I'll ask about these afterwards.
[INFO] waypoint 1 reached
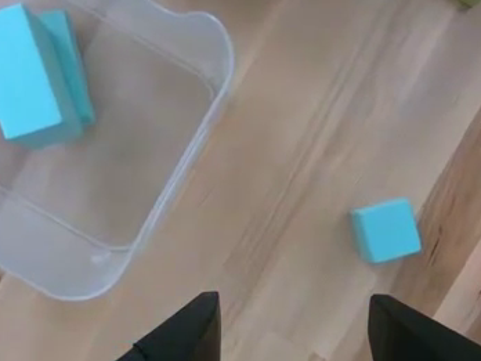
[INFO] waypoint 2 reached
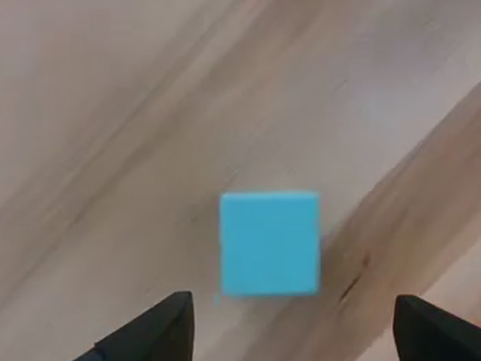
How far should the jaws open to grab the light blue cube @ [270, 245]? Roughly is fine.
Around 3 cm
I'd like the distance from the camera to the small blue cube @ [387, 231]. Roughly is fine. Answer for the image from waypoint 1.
Around 25 cm
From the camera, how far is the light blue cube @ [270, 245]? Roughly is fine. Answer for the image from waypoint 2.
Around 13 cm
